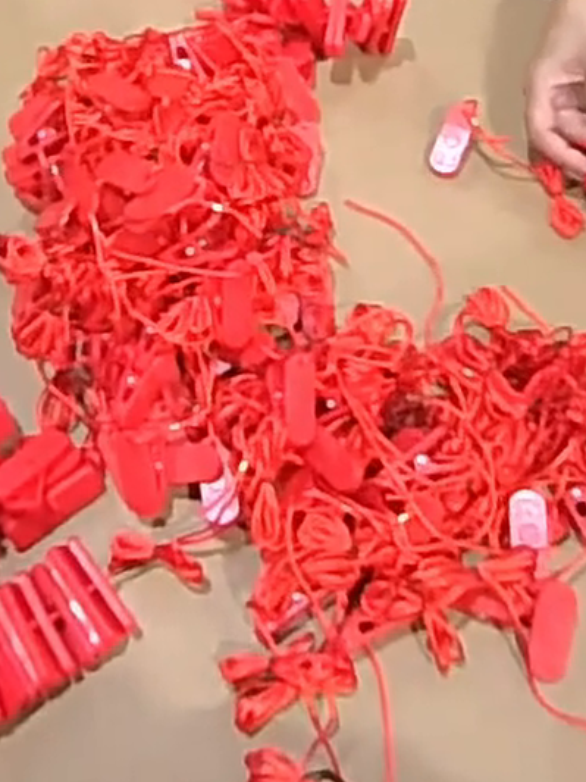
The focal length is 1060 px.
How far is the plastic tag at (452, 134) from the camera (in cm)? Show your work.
Edge pixels: (471, 99), (438, 178)
Physical span ~ 5.5 cm
Apparent span = sqrt((471 - 438)**2 + (178 - 99)**2) = 86 px
Depth = focal length * physical span / apparent span = 1060 * 5.5 / 86 = 67.8 cm
